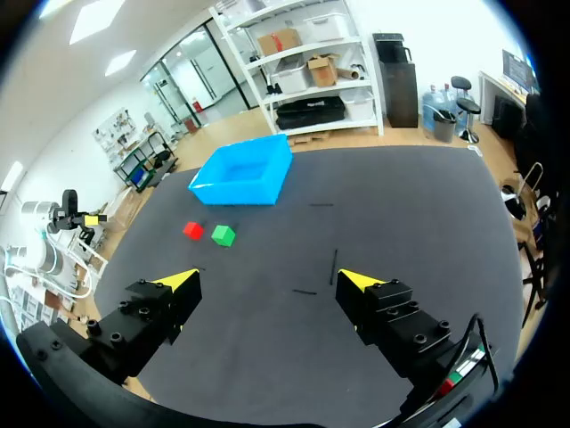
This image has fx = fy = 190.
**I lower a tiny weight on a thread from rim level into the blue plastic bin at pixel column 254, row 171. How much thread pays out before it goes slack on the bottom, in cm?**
7.2 cm

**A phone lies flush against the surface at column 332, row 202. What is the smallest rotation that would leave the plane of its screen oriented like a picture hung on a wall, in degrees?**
90 deg

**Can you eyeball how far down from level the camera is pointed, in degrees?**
47 deg

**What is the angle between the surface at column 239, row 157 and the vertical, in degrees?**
5 deg

